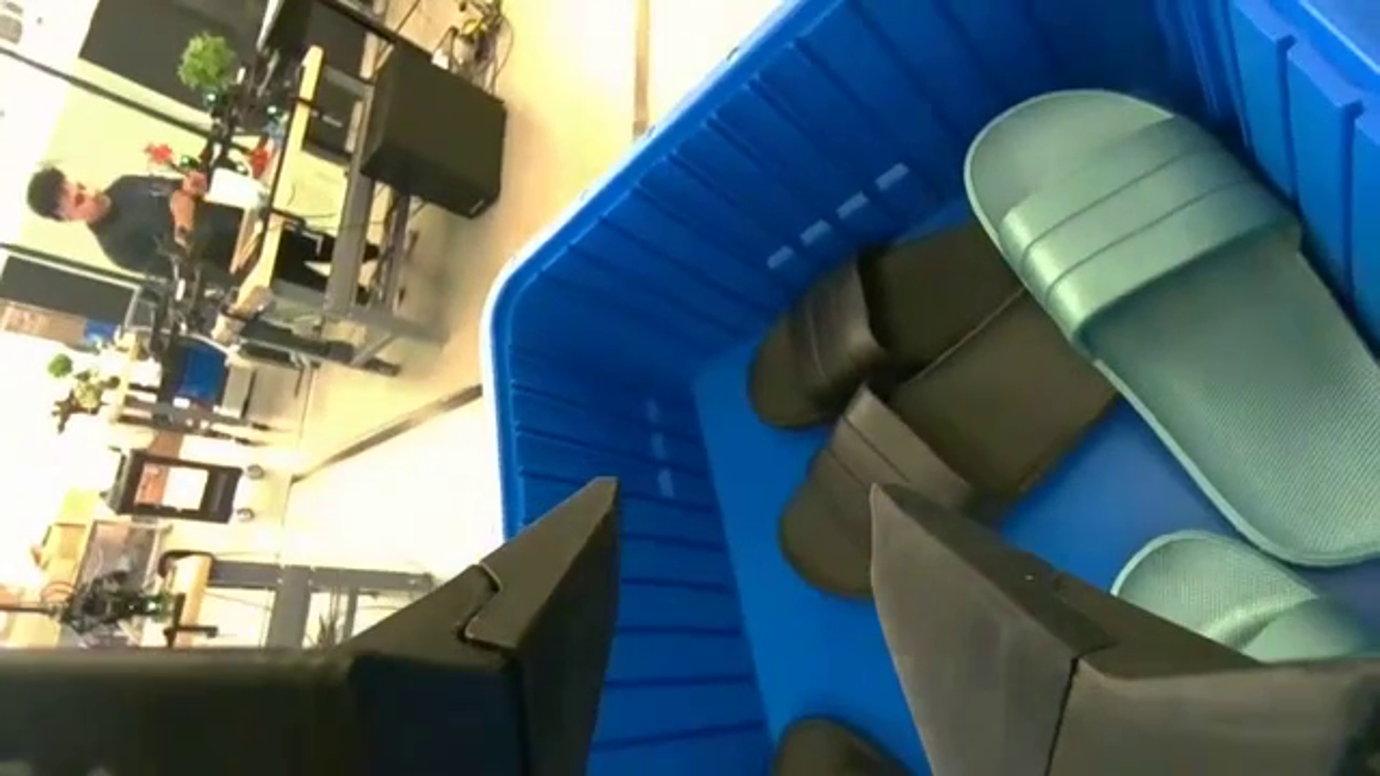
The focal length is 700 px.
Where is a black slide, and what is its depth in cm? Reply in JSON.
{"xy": [889, 311], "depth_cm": 47.1}
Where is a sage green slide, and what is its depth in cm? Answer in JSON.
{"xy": [1143, 233], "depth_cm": 31.3}
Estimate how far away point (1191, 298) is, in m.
0.324
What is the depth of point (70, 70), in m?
3.402
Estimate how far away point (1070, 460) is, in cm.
39.0
